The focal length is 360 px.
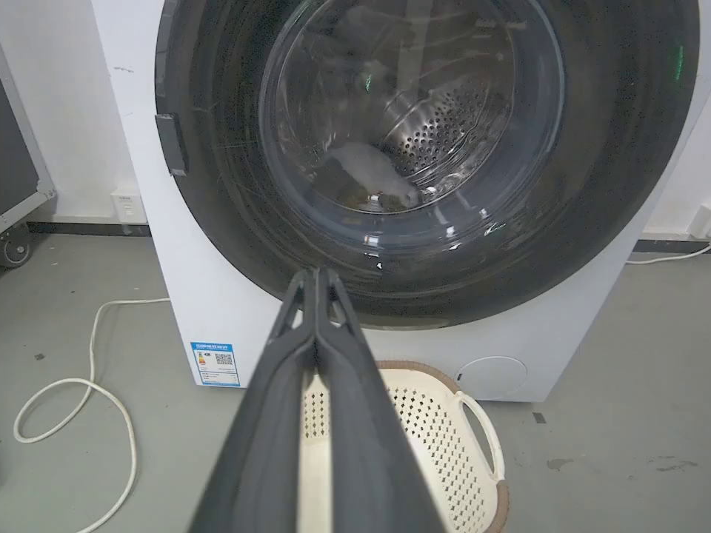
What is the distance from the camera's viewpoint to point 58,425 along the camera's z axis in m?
0.567

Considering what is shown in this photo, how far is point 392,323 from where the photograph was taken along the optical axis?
1.540 ft

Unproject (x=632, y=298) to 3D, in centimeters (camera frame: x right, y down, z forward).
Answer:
(67.5, 7.9, 92.9)

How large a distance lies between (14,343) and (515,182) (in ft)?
3.292

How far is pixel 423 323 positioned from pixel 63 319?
0.822 metres

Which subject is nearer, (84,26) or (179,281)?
(179,281)

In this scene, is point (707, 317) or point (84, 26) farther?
point (707, 317)

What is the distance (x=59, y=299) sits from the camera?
828mm

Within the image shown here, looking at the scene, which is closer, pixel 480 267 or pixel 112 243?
pixel 480 267

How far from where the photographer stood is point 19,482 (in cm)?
49.1

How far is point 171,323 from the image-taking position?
77.5cm

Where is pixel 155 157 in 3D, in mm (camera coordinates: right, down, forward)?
(-224, -122, 380)

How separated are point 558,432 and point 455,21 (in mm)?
640

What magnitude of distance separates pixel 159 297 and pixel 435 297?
0.699m

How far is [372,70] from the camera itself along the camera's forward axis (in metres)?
0.376

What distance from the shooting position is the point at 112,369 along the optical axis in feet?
2.196

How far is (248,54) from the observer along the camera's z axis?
1.075 feet

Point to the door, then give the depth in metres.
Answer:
(412, 133), 0.421 metres
